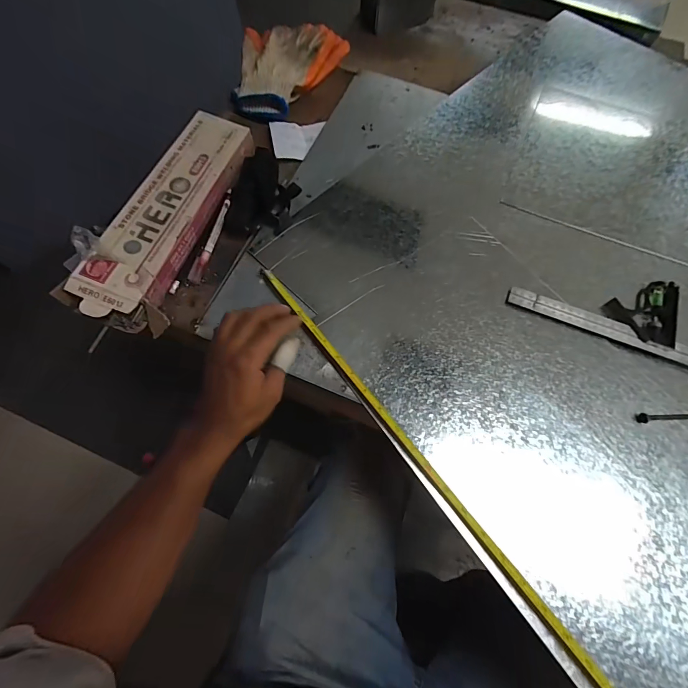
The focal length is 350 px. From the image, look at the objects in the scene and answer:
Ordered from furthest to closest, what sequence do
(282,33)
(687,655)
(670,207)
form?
(282,33)
(670,207)
(687,655)

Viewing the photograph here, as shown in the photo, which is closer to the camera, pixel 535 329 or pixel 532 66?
pixel 535 329

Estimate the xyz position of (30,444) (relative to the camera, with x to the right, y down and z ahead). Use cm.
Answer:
(-138.5, 44.4, 154.1)

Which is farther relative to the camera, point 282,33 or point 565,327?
point 282,33

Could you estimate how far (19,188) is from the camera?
1.291 metres

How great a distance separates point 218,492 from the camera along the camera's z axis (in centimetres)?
95.7

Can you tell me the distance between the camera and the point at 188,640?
0.884 meters

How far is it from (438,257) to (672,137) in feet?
1.506

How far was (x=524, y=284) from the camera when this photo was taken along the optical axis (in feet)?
1.466

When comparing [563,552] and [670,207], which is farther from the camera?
[670,207]

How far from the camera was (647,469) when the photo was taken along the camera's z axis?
365 mm

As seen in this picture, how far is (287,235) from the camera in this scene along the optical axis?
485 mm

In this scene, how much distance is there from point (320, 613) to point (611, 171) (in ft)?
2.411

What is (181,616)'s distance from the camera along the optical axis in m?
0.902

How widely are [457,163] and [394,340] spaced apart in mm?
310

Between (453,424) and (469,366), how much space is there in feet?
0.239

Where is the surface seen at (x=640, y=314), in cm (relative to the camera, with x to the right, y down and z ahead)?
(37.2, -3.7, 43.7)

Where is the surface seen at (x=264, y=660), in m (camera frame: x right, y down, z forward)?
(-0.088, 0.350, 0.385)

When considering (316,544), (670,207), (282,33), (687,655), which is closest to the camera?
(687,655)

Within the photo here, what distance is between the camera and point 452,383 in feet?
1.317

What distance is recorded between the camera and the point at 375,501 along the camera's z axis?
0.494 m

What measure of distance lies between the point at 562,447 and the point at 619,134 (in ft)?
1.742

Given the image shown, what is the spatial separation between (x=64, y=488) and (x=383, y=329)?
206.1 cm
